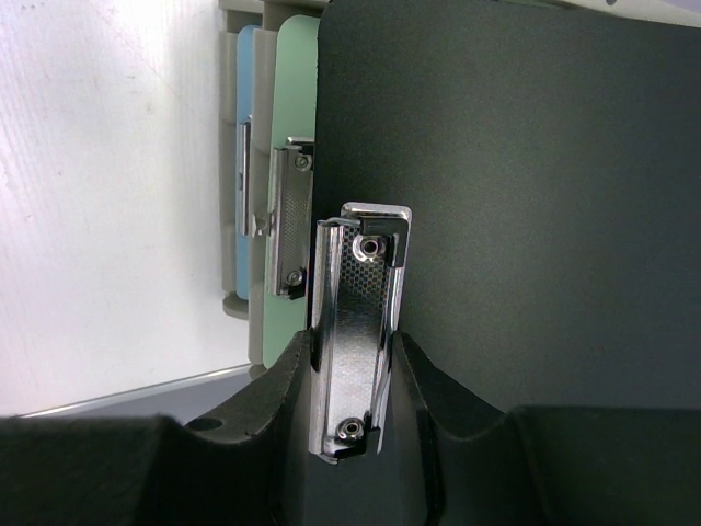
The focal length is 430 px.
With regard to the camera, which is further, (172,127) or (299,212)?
(172,127)

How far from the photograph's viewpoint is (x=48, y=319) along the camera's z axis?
0.34 meters

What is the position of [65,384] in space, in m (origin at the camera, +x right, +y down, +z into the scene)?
(-0.256, 0.104, 0.375)

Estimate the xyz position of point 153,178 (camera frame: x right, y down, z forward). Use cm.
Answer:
(-15.6, -6.8, 33.2)

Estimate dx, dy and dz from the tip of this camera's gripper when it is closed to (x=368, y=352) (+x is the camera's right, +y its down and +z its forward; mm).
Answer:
(6, 5, -7)

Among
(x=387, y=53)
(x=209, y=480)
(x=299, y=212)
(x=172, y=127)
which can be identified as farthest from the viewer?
(x=172, y=127)

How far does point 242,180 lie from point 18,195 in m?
0.15

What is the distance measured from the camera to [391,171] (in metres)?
0.14

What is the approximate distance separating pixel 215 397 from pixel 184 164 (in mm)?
245

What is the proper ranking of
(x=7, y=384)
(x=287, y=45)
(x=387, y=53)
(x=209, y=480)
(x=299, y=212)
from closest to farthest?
(x=209, y=480) < (x=387, y=53) < (x=287, y=45) < (x=299, y=212) < (x=7, y=384)

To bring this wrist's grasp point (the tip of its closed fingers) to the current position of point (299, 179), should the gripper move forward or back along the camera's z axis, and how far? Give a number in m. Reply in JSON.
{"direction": "forward", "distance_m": 0.099}

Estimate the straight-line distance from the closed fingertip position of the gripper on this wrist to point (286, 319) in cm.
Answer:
14.1

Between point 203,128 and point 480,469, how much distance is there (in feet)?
1.13

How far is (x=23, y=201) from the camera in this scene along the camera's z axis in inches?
11.86

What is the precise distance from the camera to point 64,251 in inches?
12.88

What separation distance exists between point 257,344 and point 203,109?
183 millimetres

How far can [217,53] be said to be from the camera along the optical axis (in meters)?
0.31

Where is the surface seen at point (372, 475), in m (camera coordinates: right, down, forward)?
(0.007, 0.081, 0.167)

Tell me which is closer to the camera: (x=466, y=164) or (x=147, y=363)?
(x=466, y=164)

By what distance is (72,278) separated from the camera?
0.34 meters

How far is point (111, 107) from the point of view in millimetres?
299

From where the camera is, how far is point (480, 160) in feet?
0.48

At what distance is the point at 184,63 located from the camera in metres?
0.31

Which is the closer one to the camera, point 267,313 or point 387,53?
point 387,53

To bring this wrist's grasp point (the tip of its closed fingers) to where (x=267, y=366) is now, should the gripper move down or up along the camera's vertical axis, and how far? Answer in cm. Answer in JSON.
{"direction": "down", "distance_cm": 4.6}

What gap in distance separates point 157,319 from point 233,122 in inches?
7.47
